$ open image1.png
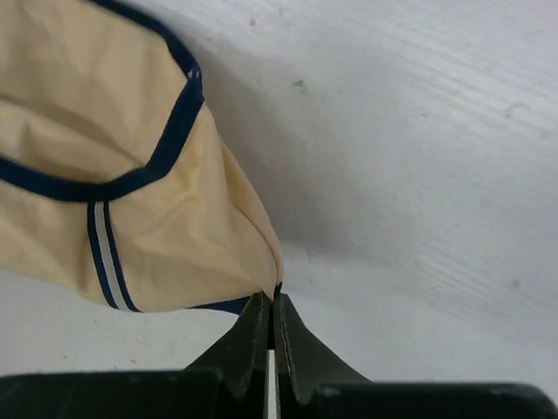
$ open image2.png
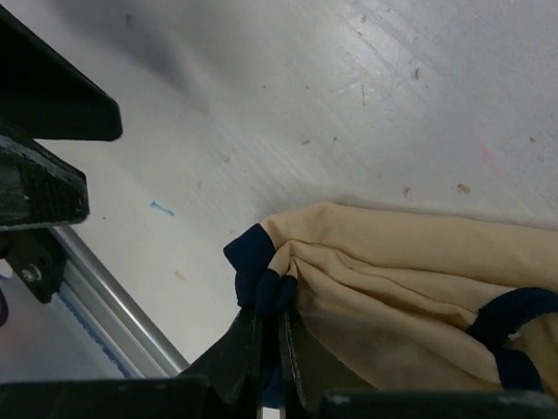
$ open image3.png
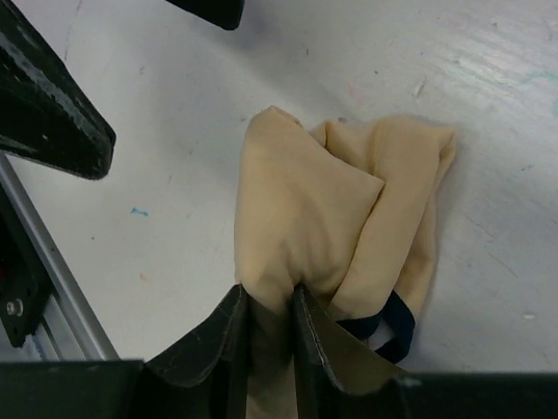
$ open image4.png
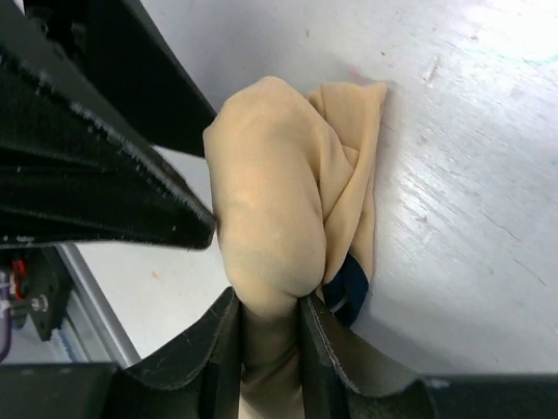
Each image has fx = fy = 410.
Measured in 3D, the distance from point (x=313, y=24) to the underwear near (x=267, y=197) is 71 mm.
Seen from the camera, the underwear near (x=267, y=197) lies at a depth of 115 mm.
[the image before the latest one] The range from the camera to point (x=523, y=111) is 117 mm.
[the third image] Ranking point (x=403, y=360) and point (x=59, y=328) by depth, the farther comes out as point (x=59, y=328).
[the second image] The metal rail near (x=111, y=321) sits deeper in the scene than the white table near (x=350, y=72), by 146 mm.
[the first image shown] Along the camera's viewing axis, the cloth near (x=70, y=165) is 201 mm out.
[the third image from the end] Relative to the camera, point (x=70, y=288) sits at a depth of 279 mm.
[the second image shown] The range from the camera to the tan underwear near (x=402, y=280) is 116 mm.
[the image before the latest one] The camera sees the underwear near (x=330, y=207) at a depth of 127 mm.
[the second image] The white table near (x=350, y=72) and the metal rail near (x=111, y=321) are 224 mm apart.
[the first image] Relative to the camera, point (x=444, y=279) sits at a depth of 188 mm.
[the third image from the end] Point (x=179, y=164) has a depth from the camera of 172 mm.
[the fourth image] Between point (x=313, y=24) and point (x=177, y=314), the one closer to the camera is point (x=313, y=24).
